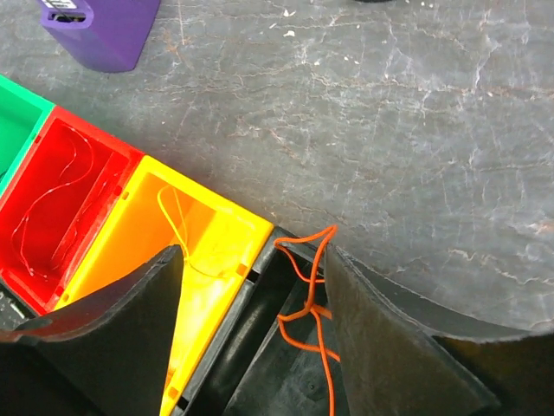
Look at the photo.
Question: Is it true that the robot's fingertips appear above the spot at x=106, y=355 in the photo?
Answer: Yes.

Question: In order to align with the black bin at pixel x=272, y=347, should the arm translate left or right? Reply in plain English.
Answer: Measured against the claw, the black bin at pixel x=272, y=347 lies right.

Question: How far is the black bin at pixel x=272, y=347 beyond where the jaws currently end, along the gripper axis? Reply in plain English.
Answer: Along where the gripper points, the separation between its tips and the black bin at pixel x=272, y=347 is 0.021 m.

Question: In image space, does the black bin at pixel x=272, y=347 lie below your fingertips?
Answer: Yes.

